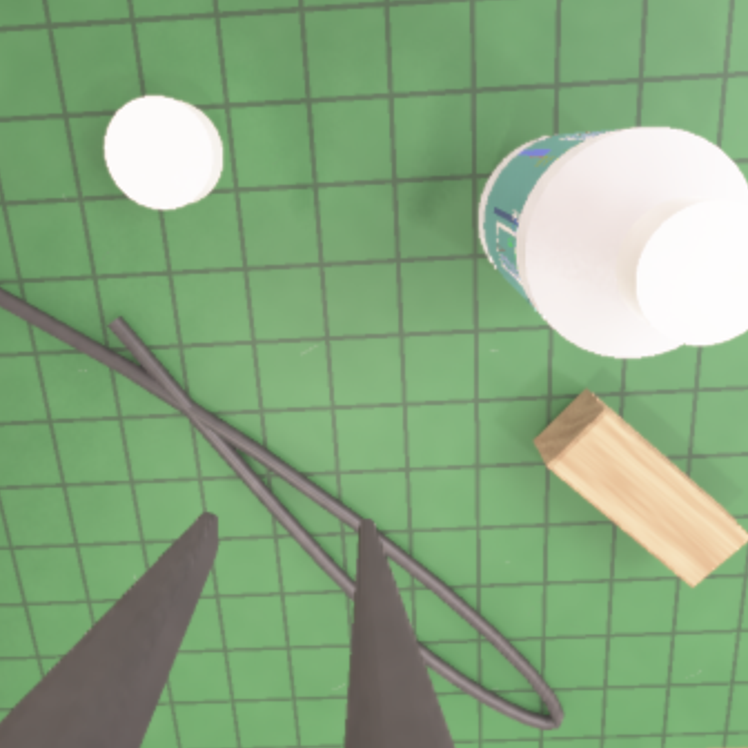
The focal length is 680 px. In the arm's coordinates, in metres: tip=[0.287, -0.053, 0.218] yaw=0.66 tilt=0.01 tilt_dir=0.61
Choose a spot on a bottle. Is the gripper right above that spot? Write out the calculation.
Bottle: pixel (631, 239)
Where the gripper would land: (331, 356)
Gap right in the picture ≈ 0.072 m
Gap up in the picture ≈ 0.065 m
Picture right, in the arm's axes = (cos(yaw), sin(yaw)) = (cos(0.66), sin(0.66)) = (0.790, 0.613)
Picture up, in the arm's axes = (-sin(yaw), cos(yaw)) = (-0.613, 0.790)
Move = gap right · picture right + gap up · picture up = 0.072 · (0.790, 0.613) + 0.065 · (-0.613, 0.790) = (0.017, 0.095) m
Target = tip + move = (0.287, -0.053) + (0.017, 0.095) = (0.304, 0.042) m
Length of the move = √(0.017² + 0.095²) = 0.097 m
Lined up (within 0.02 m)? 0.097 ≥ 0.02, so no
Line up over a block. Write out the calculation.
Block: pixel (640, 488)
Where the gripper would land: (331, 356)
Gap right in the picture ≈ 0.124 m
Gap up in the picture ≈ -0.042 m
Picture right, in the arm's axes = (cos(yaw), sin(yaw)) = (cos(0.66), sin(0.66)) = (0.790, 0.613)
Picture up, in the arm's axes = (-sin(yaw), cos(yaw)) = (-0.613, 0.790)
Move = gap right · picture right + gap up · picture up = 0.124 · (0.790, 0.613) + (-0.042) · (-0.613, 0.790) = (0.124, 0.043) m
Target = tip + move = (0.287, -0.053) + (0.124, 0.043) = (0.411, -0.010) m
Length of the move = √(0.124² + 0.043²) = 0.131 m
Lined up already (within 0.02 m)? 0.131 ≥ 0.02, so no
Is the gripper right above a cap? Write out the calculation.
Cap: pixel (163, 152)
Where the gripper would land: (331, 356)
Gap right in the picture ≈ -0.060 m
Gap up in the picture ≈ 0.078 m
Picture right, in the arm's axes = (cos(yaw), sin(yaw)) = (cos(0.66), sin(0.66)) = (0.790, 0.613)
Picture up, in the arm's axes = (-sin(yaw), cos(yaw)) = (-0.613, 0.790)
Move = gap right · picture right + gap up · picture up = -0.060 · (0.790, 0.613) + 0.078 · (-0.613, 0.790) = (-0.095, 0.025) m
Target = tip + move = (0.287, -0.053) + (-0.095, 0.025) = (0.192, -0.028) m
Length of the move = √((-0.095)² + 0.025²) = 0.098 m
Lined up (within 0.02 m)? 0.098 ≥ 0.02, so no
